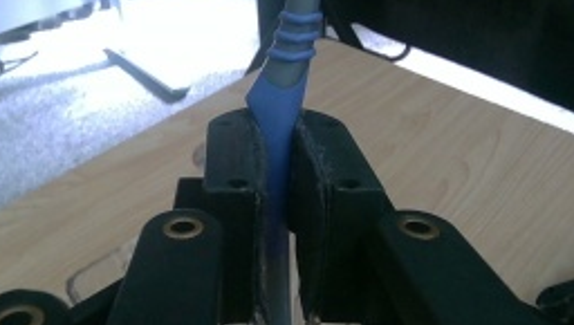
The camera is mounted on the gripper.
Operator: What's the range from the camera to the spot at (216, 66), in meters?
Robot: 1.654 m.
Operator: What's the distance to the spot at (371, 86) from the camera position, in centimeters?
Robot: Roughly 54.4 cm.
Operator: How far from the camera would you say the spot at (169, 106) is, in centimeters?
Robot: Somewhere near 149.1 cm.
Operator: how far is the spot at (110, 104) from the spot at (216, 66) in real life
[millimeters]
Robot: My estimate is 385 mm.
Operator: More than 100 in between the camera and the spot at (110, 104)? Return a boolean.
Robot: false
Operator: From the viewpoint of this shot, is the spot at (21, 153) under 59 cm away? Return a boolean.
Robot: false
